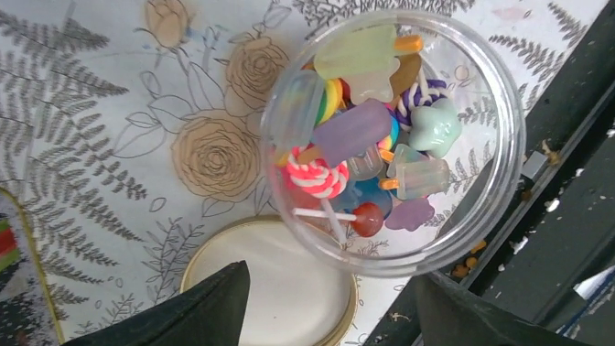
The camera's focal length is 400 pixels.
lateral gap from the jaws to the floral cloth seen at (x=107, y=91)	left: 9 cm
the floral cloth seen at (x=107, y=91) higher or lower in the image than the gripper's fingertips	higher
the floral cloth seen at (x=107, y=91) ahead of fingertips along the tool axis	6 cm
